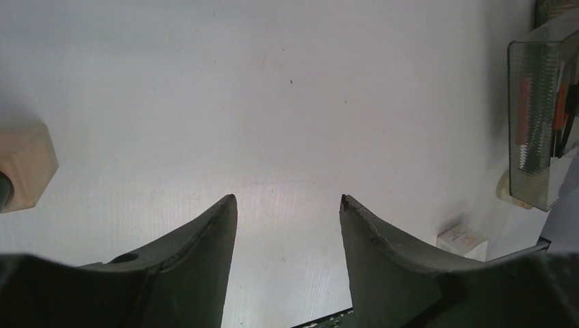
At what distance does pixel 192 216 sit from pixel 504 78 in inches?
18.00

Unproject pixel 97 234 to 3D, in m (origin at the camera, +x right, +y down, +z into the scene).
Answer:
(-0.153, 0.055, 0.230)

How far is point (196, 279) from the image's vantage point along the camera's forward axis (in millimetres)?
84

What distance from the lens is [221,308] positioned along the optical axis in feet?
0.373

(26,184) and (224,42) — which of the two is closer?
(26,184)

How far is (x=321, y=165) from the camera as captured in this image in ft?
1.021

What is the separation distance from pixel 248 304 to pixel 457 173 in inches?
13.62

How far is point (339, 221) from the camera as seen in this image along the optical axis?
35.1 centimetres

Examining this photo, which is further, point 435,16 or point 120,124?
point 435,16

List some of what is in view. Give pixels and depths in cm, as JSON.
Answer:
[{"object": "tan bottle", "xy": [24, 174], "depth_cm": 14.5}, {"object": "white box", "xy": [463, 239], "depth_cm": 45.4}]

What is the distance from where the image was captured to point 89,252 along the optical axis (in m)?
0.231

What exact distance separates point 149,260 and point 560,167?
31.50 inches

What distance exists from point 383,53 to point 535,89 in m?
0.195

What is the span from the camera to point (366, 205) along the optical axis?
365mm

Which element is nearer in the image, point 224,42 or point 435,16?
point 224,42

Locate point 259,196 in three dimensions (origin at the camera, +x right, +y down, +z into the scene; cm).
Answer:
(-3.1, 3.1, 28.9)

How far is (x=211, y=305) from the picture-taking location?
99 millimetres

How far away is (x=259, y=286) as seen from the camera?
32.7 centimetres
